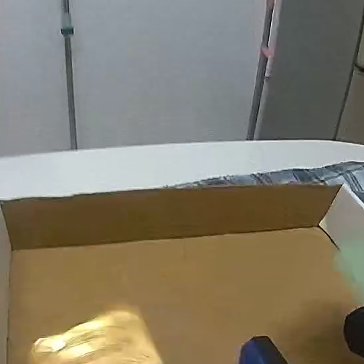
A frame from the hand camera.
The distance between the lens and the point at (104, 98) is 133.7 cm.
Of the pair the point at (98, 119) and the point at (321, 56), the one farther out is the point at (98, 119).
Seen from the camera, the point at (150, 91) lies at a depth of 136.8 cm.
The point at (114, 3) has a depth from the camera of 117.9 cm.
